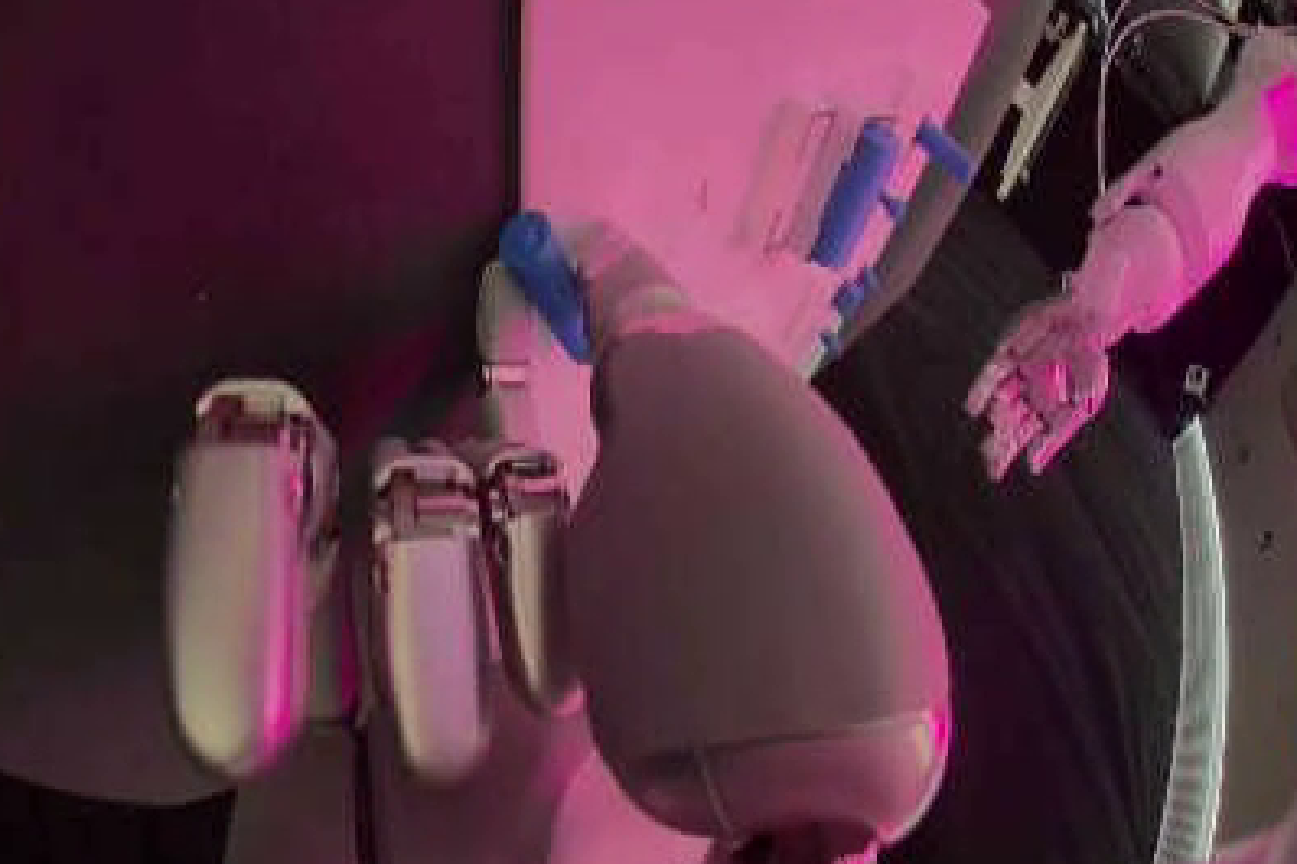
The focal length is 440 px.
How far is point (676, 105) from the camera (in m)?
0.118
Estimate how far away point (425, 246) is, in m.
0.104
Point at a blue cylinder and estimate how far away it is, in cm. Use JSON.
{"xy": [861, 184], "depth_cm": 16.8}
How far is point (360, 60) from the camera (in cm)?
6.8
